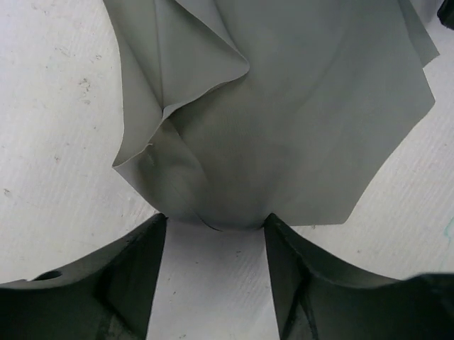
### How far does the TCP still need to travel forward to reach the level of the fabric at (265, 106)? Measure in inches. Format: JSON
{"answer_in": 1.5}

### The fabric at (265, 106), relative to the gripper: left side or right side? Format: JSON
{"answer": "right"}

